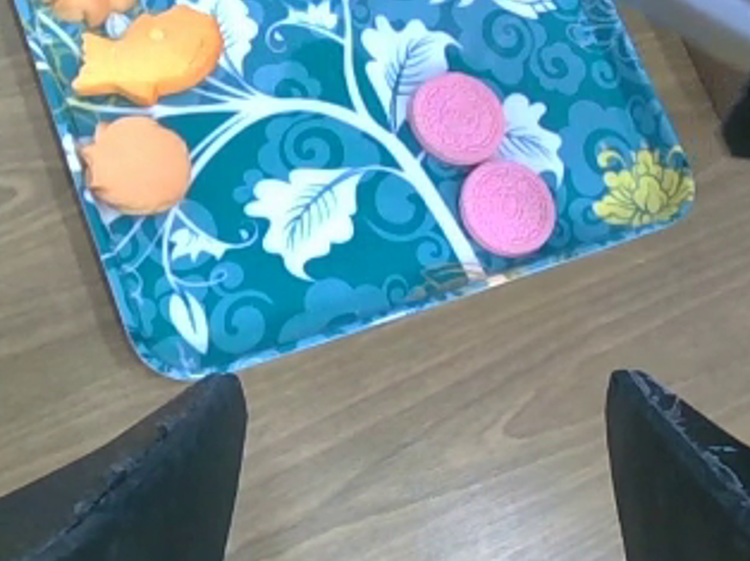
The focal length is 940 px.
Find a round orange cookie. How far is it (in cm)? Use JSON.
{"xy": [134, 158], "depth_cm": 35.1}
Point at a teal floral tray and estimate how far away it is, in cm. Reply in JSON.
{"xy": [316, 230], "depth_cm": 38.2}
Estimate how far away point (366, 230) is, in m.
0.39
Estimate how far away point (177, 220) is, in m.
0.36
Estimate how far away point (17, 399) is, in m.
0.33
